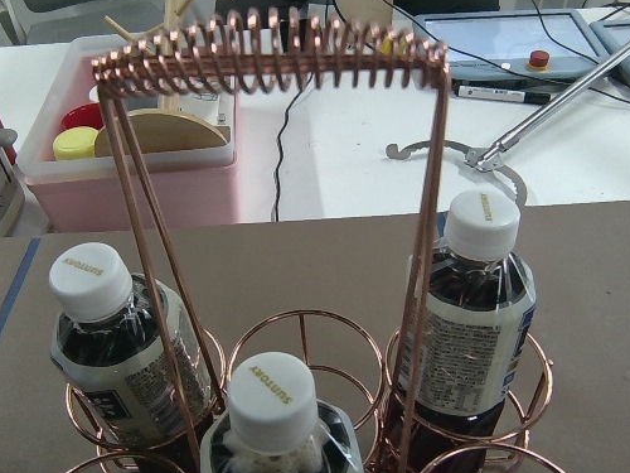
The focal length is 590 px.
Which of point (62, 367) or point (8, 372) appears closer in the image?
point (62, 367)

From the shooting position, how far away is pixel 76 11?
212.7 cm

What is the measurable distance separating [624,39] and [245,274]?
0.838 m

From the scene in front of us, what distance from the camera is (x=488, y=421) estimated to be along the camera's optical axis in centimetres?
31.4

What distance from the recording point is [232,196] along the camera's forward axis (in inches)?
27.05

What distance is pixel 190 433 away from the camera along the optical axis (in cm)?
23.8

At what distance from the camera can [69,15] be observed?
6.888 feet

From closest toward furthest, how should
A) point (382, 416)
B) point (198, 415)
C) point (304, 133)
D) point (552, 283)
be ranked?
point (198, 415), point (382, 416), point (552, 283), point (304, 133)

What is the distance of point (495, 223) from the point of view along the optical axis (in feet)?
0.812

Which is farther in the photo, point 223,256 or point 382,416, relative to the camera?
point 223,256

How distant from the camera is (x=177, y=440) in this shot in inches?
11.68

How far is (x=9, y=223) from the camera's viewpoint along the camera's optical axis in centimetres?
70.7

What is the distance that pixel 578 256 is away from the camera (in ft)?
1.744

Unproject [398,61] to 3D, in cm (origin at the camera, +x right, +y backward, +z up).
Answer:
(2.0, -14.3, 4.2)

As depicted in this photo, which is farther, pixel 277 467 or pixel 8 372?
pixel 8 372

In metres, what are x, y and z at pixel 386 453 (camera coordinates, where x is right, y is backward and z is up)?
(0.044, -0.358, -0.133)

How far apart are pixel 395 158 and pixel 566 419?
0.478 metres

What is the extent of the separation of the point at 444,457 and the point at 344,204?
501mm

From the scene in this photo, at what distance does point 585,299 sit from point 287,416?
0.388m

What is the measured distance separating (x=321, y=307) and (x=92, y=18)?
1.931 m

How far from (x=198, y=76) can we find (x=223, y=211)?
0.558 meters

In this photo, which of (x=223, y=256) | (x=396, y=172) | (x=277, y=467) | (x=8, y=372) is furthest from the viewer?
(x=396, y=172)

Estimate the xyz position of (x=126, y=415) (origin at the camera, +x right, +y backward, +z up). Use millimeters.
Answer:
(-88, -270, -84)
